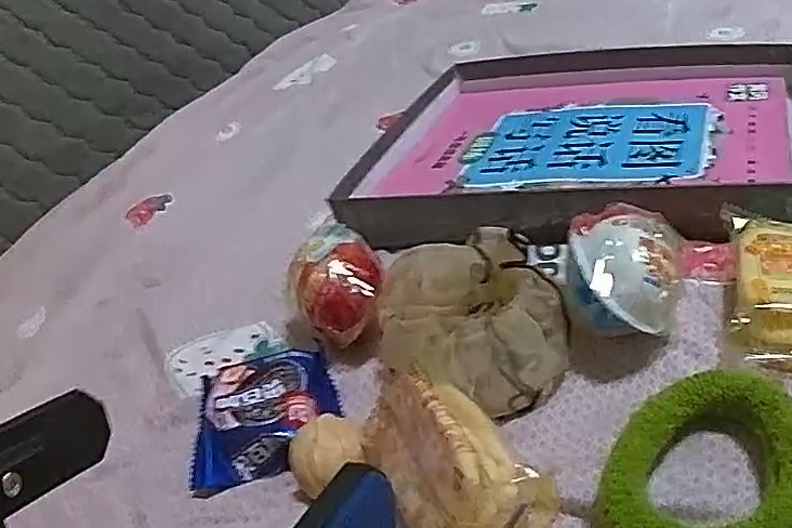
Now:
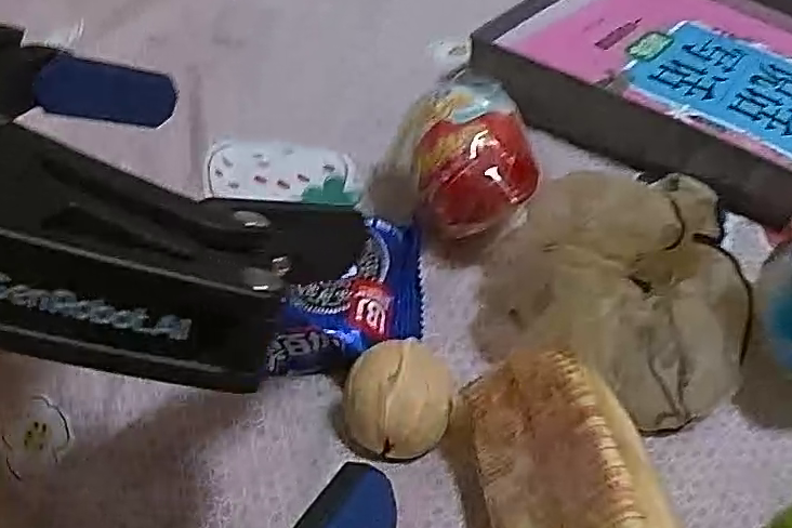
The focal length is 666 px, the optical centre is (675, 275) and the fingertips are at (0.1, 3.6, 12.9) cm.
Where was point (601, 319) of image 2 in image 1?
[444, 349]
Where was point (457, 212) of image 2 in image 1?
[339, 324]
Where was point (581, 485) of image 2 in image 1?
[433, 449]
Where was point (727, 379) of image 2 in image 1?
[557, 356]
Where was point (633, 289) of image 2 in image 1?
[467, 320]
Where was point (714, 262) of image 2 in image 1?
[523, 278]
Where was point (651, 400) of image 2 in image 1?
[502, 391]
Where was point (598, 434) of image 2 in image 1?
[435, 410]
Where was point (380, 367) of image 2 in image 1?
[305, 439]
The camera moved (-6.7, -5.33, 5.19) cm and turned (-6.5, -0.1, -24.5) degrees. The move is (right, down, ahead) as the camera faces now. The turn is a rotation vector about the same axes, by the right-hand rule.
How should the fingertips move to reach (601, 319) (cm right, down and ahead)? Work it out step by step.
Match in image 1: (444, 349)
Lens distortion: too large to triangulate
Depth: about 20.4 cm
Right of the camera = (x - centre x) * depth / focal length = (601 - 675) * 20.4 / 666 = -2.3 cm
Down from the camera = (y - centre y) * depth / focal length = (319 - 275) * 20.4 / 666 = 1.3 cm
From the fingertips = (right, down, depth) - fingertips = (-2.3, 1.3, 20.4) - (0.1, 3.6, 12.9) = (-2.4, -2.3, 7.5) cm
Between the fingers? no
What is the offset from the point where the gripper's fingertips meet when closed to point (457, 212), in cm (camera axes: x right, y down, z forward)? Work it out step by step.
Match in image 1: (339, 324)
Lens distortion: too large to triangulate
Depth: about 22.2 cm
Right of the camera: about -7.6 cm
Down from the camera: about -2.2 cm
From the fingertips = (right, down, depth) - fingertips = (-7.6, -2.2, 22.2) - (0.1, 3.6, 12.9) = (-7.7, -5.8, 9.3) cm
Between the fingers? no
